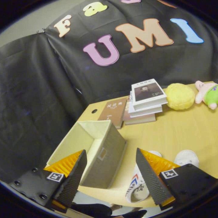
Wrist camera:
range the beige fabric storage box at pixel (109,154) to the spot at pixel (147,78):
76 centimeters.
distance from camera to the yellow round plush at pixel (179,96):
38 centimeters.
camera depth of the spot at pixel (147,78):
78 centimeters.
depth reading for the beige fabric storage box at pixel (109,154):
29 centimeters.
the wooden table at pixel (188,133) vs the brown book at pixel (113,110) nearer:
The wooden table.
